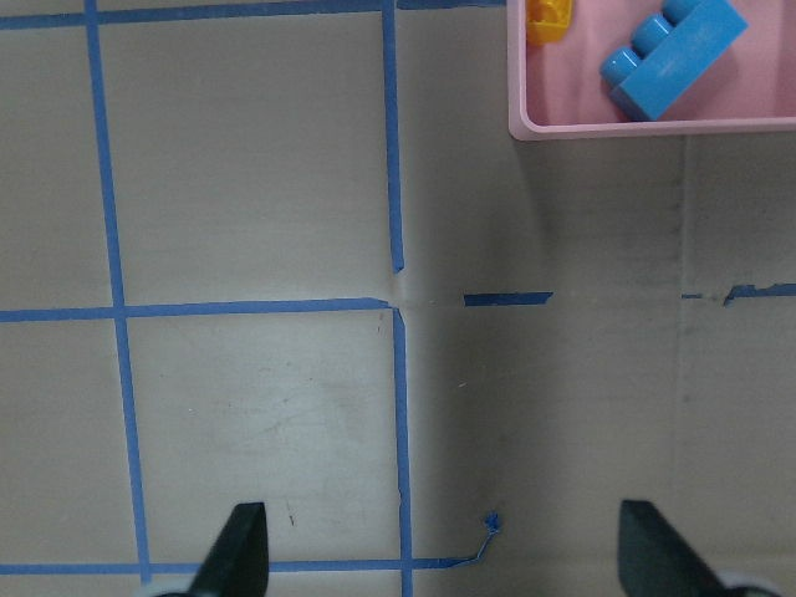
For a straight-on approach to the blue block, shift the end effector 18.9 centimeters to the right and 21.6 centimeters up.
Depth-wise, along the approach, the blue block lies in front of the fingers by 29.0 centimeters.
